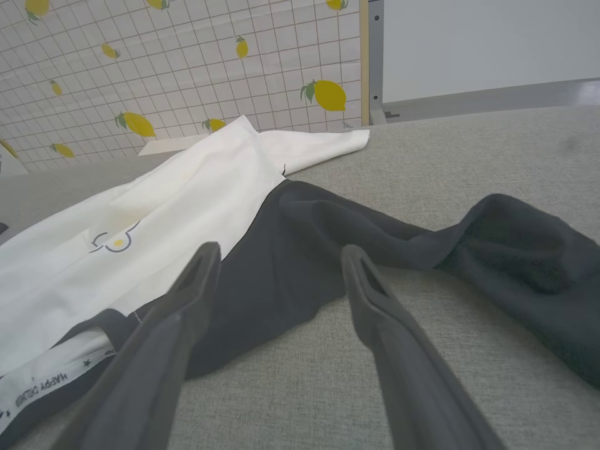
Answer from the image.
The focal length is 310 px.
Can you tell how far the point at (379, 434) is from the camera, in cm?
15.5

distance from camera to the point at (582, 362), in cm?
16.1

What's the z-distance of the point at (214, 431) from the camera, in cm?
15.9

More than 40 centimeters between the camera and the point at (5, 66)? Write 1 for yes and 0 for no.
1

